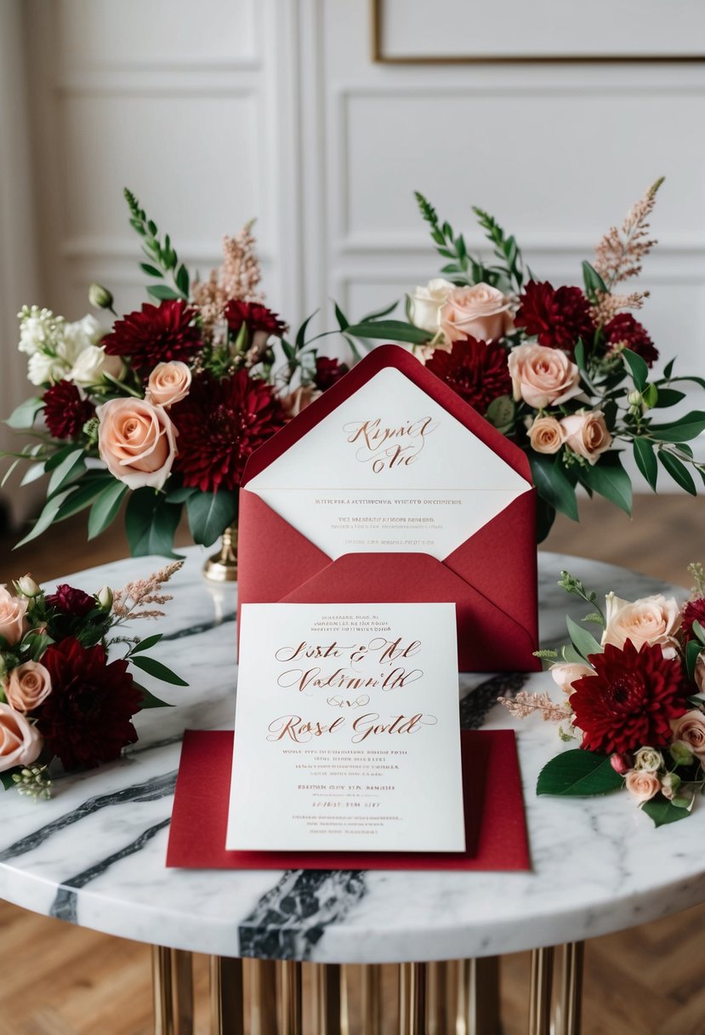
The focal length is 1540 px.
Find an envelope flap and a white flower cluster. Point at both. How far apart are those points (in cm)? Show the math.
Envelope flap: pixel (362, 378), depth: about 94.0 cm
White flower cluster: pixel (64, 349), depth: about 108.3 cm
Difference across the image: about 21.1 cm
Depth difference = 108.3 - 94.0 = 14.3 cm
Straight-line distance = sqrt(difference across the image^2 + depth difference^2) = sqrt(21.1^2 + 14.3^2) = 25.5 cm
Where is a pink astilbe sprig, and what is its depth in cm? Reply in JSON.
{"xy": [628, 243], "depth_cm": 106.0}
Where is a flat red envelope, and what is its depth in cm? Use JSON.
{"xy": [480, 814], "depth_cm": 81.2}
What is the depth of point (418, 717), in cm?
84.7
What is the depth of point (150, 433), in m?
0.984
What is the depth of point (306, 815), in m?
0.794
